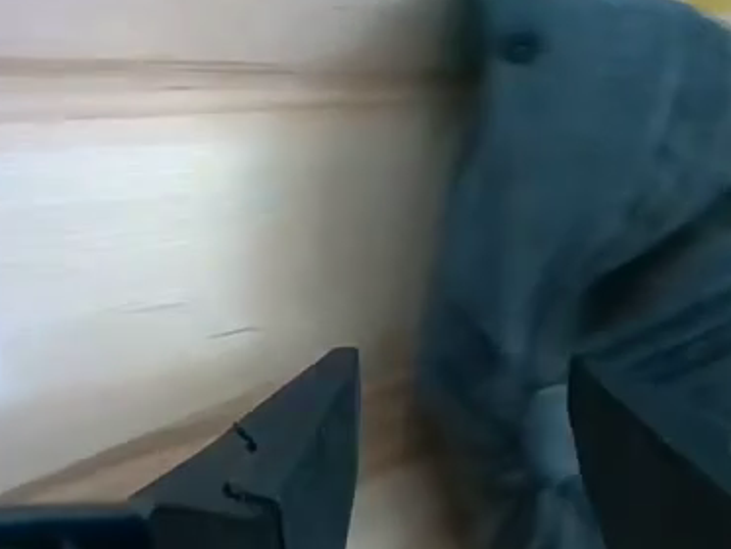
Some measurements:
1. Depth estimate for the surface at (312, 295), please. Measure in centimeters.
11.8 cm.
2. How far would I have to move to get from the surface at (259, 155) to the surface at (447, 36) in a straight line? Measure in centimeters.
6.9 cm.
3. What's the depth to the surface at (498, 234)? Measure in centimeters.
13.1 cm.
